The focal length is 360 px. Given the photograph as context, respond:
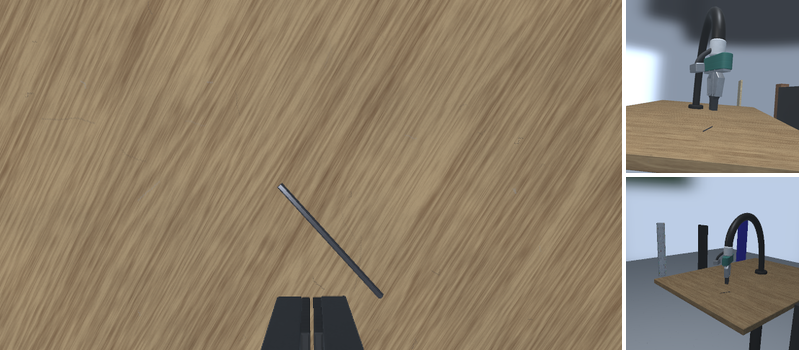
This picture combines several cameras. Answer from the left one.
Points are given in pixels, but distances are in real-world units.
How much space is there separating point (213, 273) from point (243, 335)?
0.034 m

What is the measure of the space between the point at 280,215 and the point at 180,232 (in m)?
0.047

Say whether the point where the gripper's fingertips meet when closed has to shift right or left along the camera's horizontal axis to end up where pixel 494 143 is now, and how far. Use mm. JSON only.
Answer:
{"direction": "right", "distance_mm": 82}

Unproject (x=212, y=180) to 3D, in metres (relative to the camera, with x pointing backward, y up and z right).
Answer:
(-0.163, -0.002, -0.044)

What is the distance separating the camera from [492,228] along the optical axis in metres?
0.165

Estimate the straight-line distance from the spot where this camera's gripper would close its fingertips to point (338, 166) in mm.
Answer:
73

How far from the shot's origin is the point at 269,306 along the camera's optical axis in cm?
17.0

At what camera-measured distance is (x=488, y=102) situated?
0.158 metres

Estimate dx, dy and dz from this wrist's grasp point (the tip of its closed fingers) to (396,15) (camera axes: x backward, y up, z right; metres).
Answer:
(-0.044, 0.113, 0.036)

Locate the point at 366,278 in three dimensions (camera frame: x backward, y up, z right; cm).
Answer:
(-16.6, -4.8, 2.6)

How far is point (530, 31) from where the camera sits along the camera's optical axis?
15.4cm

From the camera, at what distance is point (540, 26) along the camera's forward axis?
15.4 cm

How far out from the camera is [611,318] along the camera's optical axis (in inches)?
6.73

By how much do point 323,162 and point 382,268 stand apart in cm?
5.7

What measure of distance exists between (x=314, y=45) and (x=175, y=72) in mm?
61

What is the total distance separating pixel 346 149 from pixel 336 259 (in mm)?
51

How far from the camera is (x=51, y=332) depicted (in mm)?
172

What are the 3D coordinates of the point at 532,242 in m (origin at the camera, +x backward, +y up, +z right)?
(-0.166, -0.031, 0.102)

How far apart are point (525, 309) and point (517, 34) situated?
125 mm

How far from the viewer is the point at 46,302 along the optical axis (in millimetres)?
170

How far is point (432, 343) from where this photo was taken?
0.173 metres
